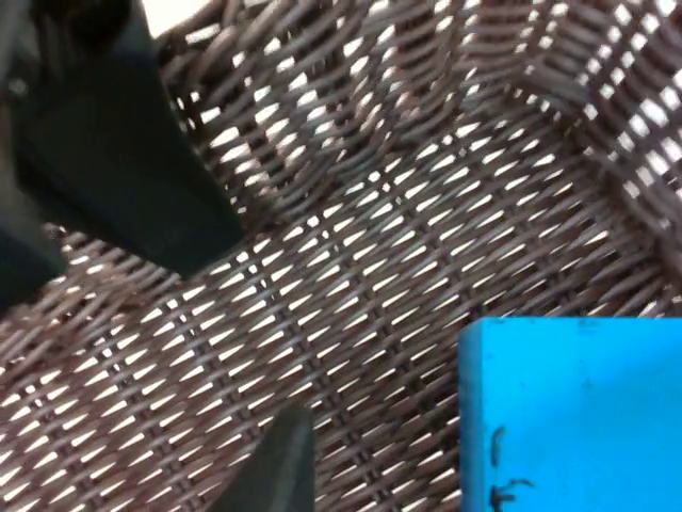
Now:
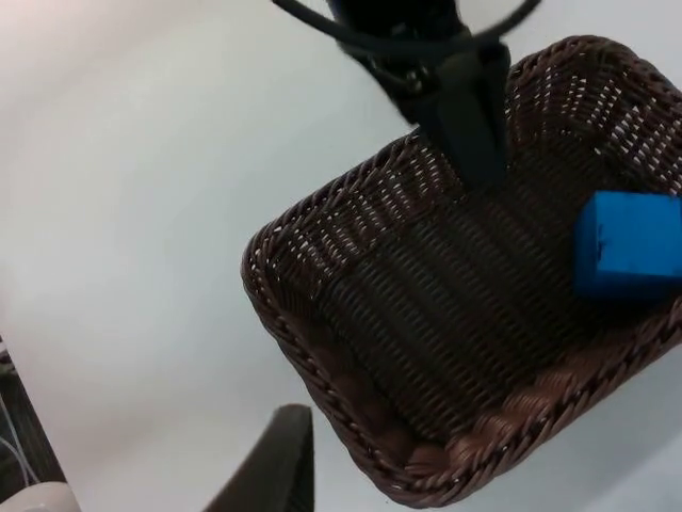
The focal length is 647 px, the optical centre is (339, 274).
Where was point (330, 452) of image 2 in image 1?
out of view
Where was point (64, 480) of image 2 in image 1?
out of view
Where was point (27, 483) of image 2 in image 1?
out of view
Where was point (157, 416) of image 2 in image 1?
out of view
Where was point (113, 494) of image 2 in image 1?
out of view
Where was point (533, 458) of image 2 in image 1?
out of view
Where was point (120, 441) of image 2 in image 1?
out of view
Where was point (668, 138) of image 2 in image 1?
out of view
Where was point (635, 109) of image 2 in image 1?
out of view
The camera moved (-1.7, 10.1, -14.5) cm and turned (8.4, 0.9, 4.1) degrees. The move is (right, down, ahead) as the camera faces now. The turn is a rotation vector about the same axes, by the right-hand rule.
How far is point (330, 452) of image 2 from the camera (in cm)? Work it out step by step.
In image 1: out of view, so can't triangulate
Estimated depth ≈ 41.8 cm
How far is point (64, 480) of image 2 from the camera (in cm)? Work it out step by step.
In image 1: out of view, so can't triangulate
Estimated depth ≈ 42.2 cm
